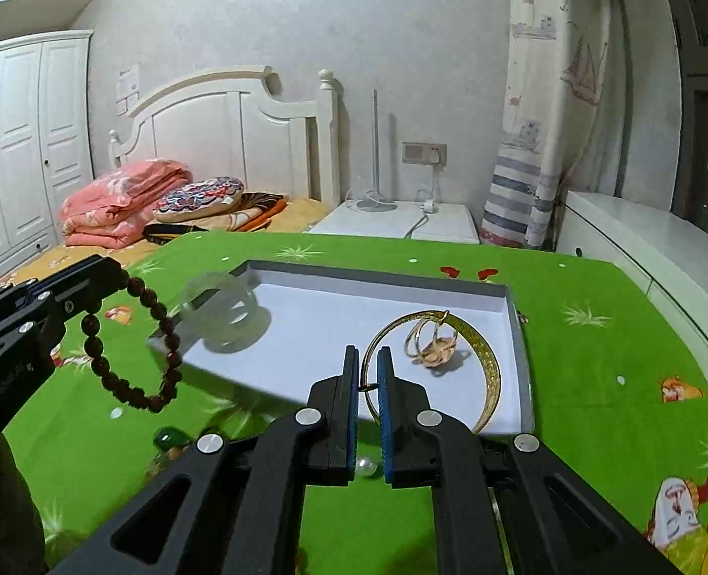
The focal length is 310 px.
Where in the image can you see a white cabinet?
[667,260]

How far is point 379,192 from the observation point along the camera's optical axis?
3.981ft

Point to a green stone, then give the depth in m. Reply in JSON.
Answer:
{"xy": [170, 438], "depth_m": 0.169}

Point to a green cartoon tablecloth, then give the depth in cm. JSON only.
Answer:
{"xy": [616, 351], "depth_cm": 21.6}

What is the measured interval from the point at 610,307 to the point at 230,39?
5.461ft

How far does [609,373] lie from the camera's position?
7.71 inches

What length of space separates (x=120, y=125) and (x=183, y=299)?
2.056 meters

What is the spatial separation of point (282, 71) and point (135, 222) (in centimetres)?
89.6

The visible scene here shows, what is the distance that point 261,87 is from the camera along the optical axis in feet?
3.580

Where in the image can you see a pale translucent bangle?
(222, 316)

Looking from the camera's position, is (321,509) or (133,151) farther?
(133,151)

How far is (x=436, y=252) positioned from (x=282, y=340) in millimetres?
255

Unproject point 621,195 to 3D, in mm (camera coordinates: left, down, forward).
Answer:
(-708, -240, 572)

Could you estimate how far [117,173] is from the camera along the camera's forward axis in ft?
3.647

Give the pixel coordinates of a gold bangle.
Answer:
[490, 366]

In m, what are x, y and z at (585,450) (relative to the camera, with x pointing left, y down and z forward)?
(-0.152, 0.110, 0.143)

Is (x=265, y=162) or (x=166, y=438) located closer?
(x=166, y=438)

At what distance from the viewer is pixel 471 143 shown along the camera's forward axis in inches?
41.79

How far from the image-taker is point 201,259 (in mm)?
443

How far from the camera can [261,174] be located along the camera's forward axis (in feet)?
4.273

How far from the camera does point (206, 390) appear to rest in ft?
0.704

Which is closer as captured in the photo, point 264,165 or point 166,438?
point 166,438

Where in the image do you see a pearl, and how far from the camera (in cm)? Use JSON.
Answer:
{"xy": [366, 468], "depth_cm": 15.6}
